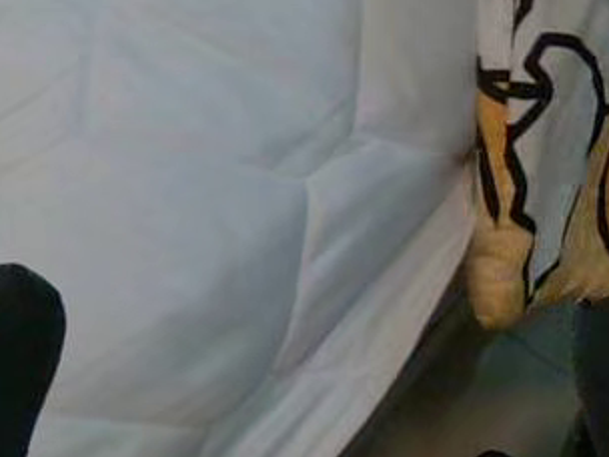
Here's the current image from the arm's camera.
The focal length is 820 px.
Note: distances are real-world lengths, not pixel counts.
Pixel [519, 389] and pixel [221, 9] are six hundred seventy-two millimetres apart.
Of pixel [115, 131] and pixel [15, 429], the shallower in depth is pixel [15, 429].
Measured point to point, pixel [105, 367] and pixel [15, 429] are two hundred fifteen millimetres apart.
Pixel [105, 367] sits two hundred ninety-three millimetres from the camera.
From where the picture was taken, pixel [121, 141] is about three hundred twenty-three millimetres away.
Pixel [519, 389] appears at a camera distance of nine hundred ten millimetres.
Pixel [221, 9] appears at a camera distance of three hundred fifty-six millimetres.
